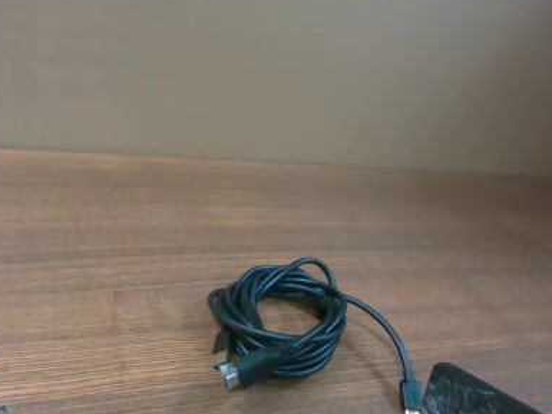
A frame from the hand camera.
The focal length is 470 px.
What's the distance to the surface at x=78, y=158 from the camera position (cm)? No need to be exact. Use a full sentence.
The distance from the camera to the surface at x=78, y=158 comes out to 57 cm.
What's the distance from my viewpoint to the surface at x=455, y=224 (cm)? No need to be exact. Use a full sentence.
From the lens, the surface at x=455, y=224 is about 67 cm away.
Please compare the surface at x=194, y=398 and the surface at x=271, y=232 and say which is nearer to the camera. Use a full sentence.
In this photo, of the surface at x=194, y=398 and the surface at x=271, y=232, the one closer to the camera is the surface at x=194, y=398.
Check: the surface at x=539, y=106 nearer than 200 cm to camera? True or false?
true
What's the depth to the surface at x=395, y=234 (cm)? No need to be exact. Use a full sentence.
The distance from the camera to the surface at x=395, y=234 comes out to 60 cm.
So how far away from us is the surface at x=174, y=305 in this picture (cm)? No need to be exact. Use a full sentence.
The estimated depth of the surface at x=174, y=305 from the camera is 37 cm.
